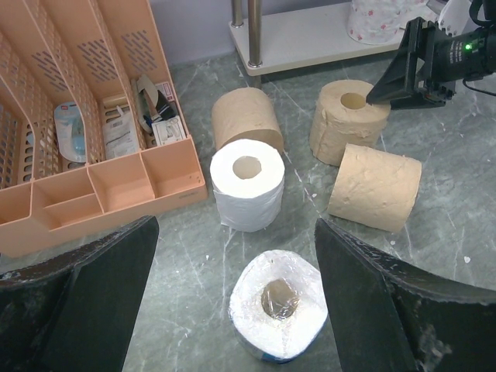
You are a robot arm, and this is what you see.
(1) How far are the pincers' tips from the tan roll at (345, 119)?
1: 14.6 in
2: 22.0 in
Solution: 1
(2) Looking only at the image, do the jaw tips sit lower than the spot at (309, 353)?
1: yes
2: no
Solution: 2
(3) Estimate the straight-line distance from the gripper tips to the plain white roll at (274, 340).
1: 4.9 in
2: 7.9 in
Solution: 2
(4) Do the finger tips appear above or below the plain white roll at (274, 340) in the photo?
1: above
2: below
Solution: 1
